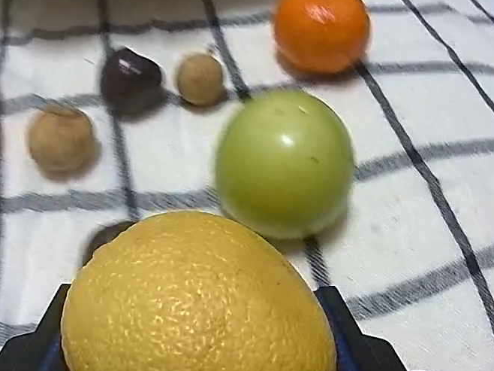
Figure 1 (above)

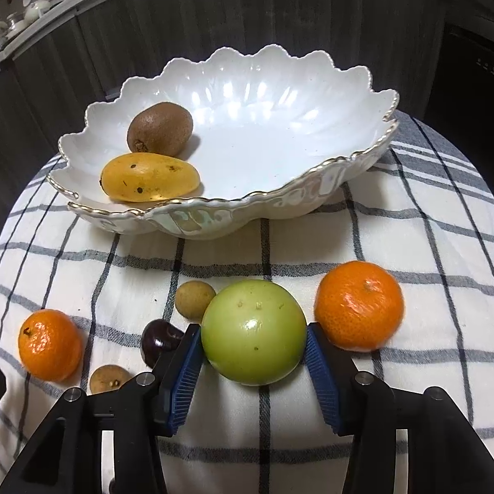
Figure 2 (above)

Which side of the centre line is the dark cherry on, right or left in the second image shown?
left
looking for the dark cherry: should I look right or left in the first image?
left
